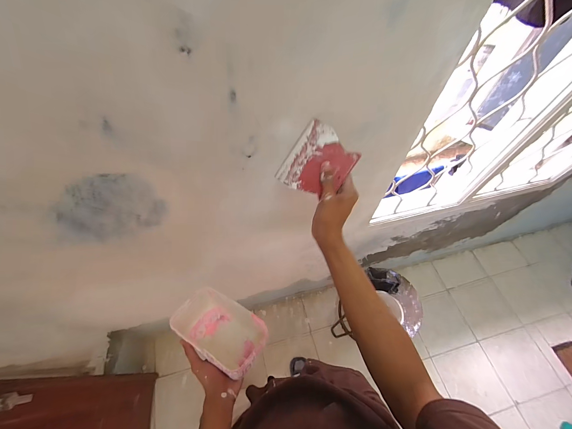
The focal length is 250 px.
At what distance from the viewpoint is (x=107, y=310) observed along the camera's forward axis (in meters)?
0.969

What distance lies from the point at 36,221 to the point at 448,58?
81.0 cm

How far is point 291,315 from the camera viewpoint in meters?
1.498

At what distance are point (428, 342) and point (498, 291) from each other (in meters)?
0.536

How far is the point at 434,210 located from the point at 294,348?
1.016 m

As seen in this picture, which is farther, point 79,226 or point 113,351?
point 113,351

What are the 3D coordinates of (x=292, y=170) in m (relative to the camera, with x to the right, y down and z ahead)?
(0.012, -0.079, 0.447)

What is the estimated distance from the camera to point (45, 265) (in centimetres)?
71.7

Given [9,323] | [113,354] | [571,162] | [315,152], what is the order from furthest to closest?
[113,354] → [571,162] → [9,323] → [315,152]

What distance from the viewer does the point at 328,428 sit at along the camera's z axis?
0.333m

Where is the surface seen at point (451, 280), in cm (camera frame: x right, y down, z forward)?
(102.7, 41.1, 154.2)

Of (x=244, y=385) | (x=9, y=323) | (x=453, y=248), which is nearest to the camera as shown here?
(x=9, y=323)

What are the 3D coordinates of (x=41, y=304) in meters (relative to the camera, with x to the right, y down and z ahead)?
(-0.760, 0.279, 0.774)

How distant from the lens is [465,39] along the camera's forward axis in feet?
1.302

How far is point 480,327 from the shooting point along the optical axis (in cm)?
142.7

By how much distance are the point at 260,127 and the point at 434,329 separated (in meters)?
1.537

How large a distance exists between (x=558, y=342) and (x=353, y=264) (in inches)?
72.23

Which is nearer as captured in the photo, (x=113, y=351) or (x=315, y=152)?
(x=315, y=152)

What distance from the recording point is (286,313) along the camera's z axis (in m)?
1.505

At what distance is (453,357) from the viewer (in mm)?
1350

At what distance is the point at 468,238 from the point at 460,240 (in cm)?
4.5

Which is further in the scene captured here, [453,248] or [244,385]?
[453,248]

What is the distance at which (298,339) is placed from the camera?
1423 mm
